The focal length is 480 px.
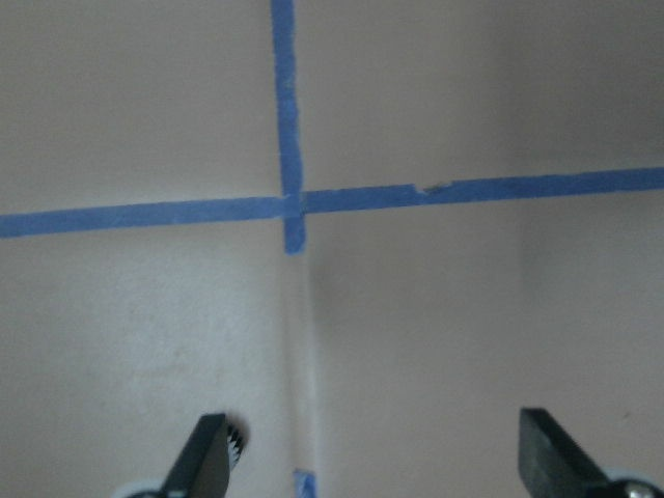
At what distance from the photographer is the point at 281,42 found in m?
0.212

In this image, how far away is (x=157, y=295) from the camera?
21.9 cm

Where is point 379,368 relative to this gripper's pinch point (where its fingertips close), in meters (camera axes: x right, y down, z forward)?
(0.009, -0.002, 0.064)

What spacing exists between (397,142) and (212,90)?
8.5cm

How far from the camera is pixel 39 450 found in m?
0.224

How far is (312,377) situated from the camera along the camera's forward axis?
224 millimetres

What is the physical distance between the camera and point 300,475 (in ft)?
0.746

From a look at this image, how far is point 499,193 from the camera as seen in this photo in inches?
8.64

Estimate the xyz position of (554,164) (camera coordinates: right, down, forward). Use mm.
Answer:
(100, -39, 219)

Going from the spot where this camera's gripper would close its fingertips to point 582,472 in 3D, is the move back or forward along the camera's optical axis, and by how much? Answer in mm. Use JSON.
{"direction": "back", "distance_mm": 50}

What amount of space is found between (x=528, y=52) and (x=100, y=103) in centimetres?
19.1

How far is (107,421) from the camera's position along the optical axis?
0.732 feet

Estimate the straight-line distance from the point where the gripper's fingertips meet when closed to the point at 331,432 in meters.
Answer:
0.073

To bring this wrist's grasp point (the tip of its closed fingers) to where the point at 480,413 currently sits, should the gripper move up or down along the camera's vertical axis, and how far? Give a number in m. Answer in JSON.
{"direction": "down", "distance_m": 0.020}

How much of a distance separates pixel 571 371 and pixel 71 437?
0.236 m

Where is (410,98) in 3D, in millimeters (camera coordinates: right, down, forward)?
(34, -67, 215)

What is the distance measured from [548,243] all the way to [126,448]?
0.714 ft

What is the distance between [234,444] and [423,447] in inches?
3.47

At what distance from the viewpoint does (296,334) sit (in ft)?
0.729

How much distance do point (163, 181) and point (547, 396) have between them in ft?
0.668

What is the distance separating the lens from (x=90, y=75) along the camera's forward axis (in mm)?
211

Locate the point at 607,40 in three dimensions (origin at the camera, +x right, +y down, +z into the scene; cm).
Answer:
(12.3, -9.4, 21.6)
